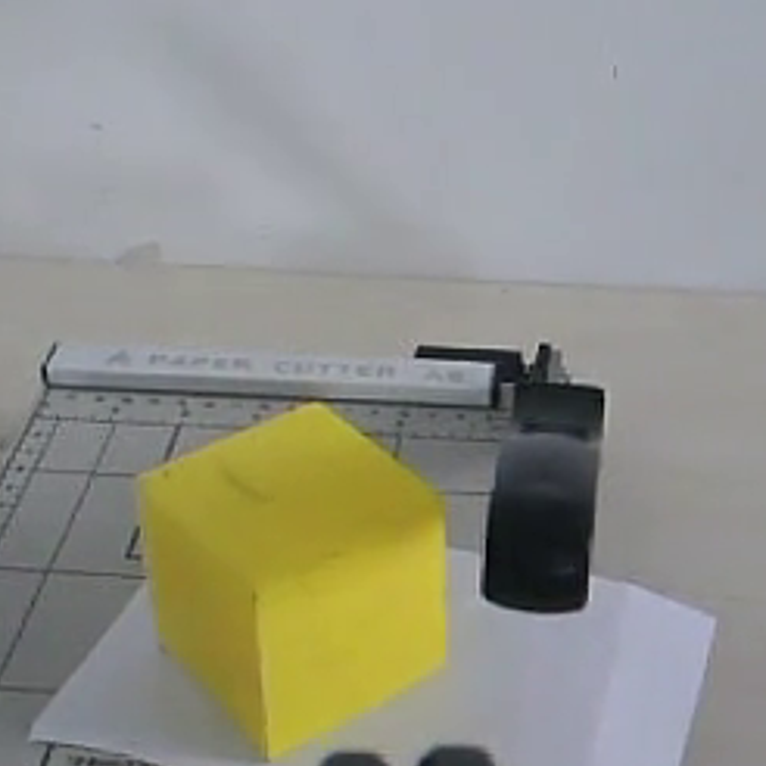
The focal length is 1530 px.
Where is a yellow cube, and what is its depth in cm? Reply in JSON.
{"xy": [291, 537], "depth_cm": 40.2}
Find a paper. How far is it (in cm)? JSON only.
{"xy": [583, 699], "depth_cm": 43.5}
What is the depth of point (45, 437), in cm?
54.3
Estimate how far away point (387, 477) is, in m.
0.423
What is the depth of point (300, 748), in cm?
42.0
